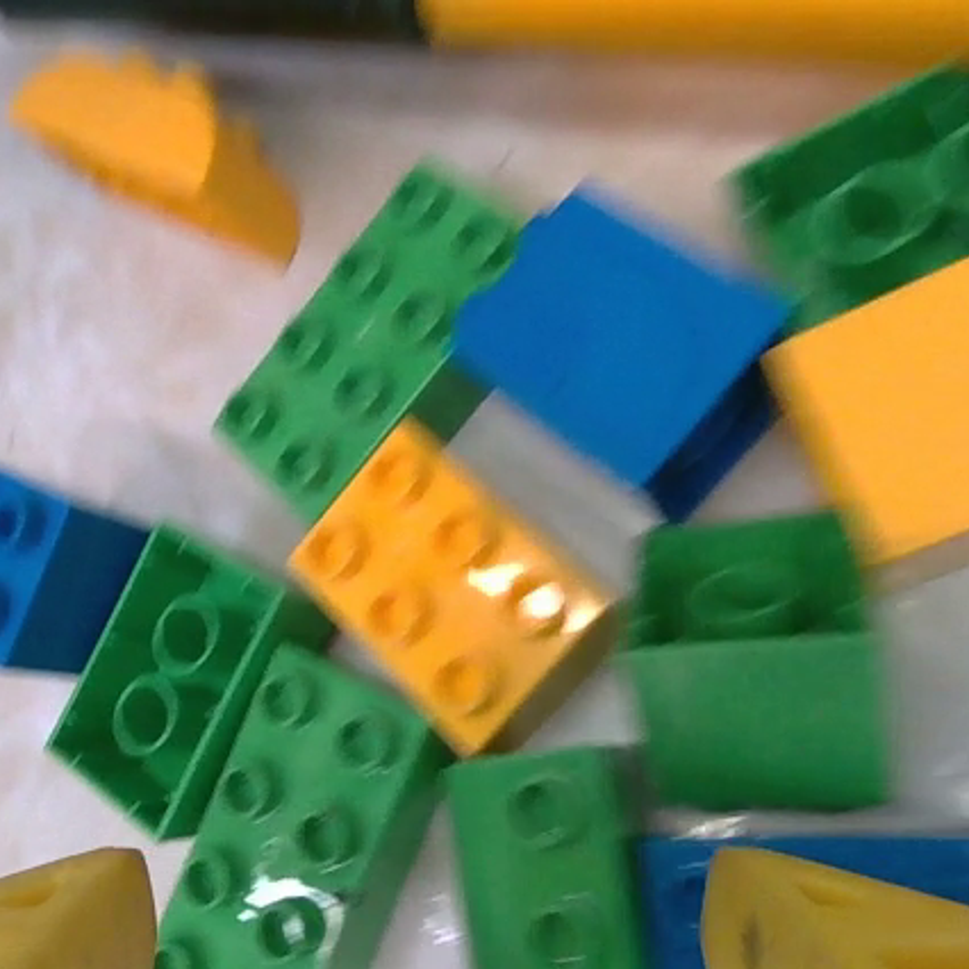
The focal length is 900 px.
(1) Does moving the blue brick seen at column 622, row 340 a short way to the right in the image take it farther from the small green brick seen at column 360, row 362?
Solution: yes
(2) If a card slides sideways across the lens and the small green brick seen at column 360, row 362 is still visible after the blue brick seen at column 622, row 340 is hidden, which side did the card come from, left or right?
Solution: right
